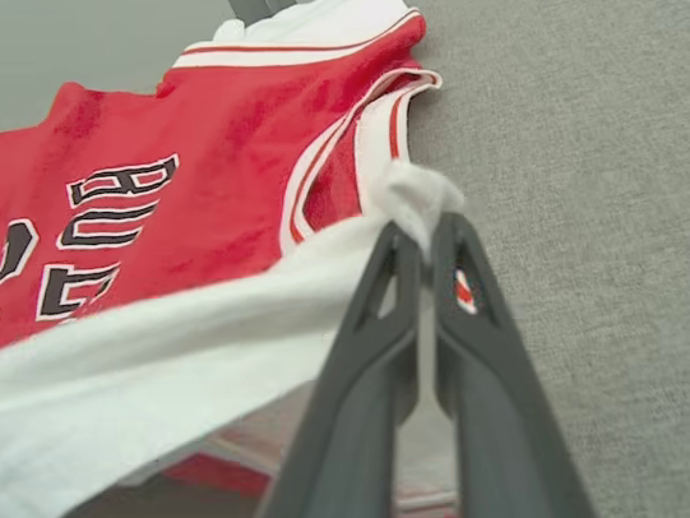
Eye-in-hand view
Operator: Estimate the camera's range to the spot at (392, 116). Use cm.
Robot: about 26.4 cm
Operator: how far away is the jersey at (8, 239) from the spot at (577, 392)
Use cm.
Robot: about 27.1 cm
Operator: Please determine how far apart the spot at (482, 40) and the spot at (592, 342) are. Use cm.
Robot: about 18.9 cm
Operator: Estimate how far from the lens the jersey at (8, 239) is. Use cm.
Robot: about 31.9 cm
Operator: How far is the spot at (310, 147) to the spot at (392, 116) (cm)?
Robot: about 4.0 cm
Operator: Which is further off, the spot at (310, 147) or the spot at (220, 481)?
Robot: the spot at (310, 147)
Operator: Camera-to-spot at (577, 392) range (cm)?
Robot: about 18.1 cm
